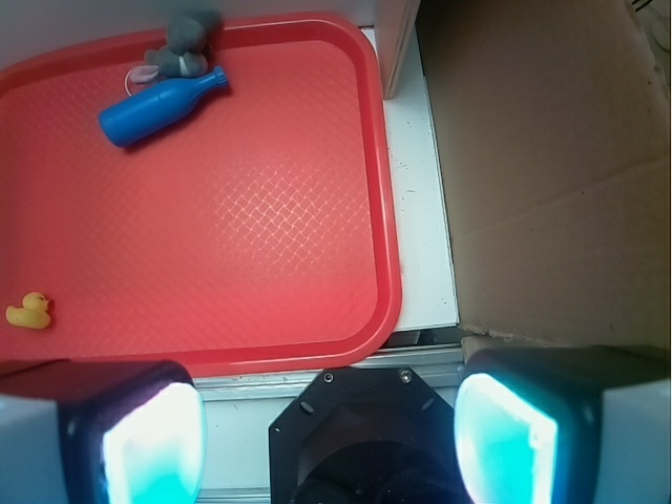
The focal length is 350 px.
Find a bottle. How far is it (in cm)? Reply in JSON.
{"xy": [158, 106], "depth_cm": 29.4}
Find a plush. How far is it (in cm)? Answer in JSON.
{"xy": [185, 47], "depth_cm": 29.2}
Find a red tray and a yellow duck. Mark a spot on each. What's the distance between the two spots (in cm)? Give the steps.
Red tray: at (383, 263), depth: about 29.7 cm
Yellow duck: at (27, 310), depth: about 28.7 cm
Difference across the image: about 31.6 cm
Depth difference = 29.7 - 28.7 = 1.0 cm
Total distance = sqrt(difference across the image^2 + depth difference^2) = sqrt(31.6^2 + 1.0^2) = 31.6 cm
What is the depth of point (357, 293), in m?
0.301
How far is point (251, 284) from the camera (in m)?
0.301
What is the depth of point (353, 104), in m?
0.316
